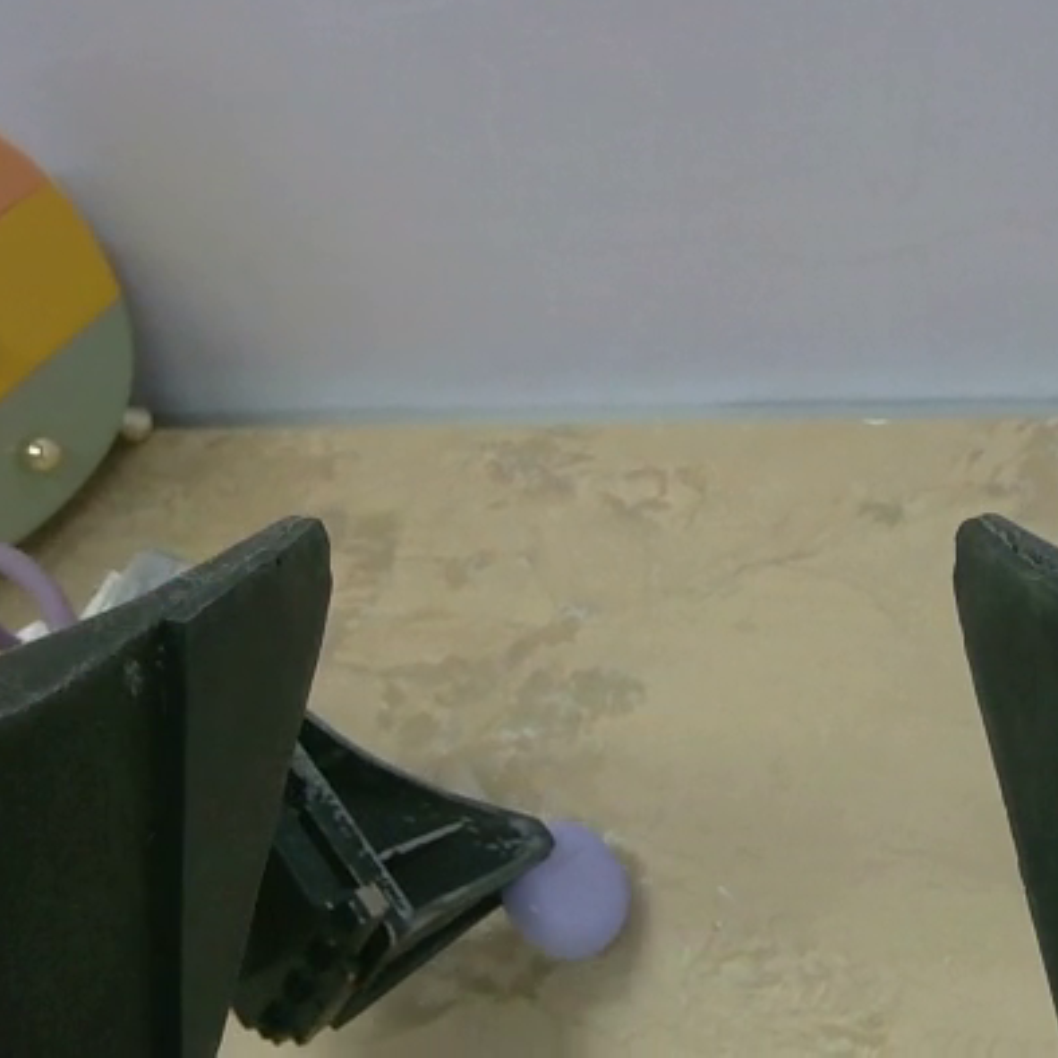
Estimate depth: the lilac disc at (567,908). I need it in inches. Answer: Approximately 14.7 in.
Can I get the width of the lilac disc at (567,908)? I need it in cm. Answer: Approximately 3.7 cm.
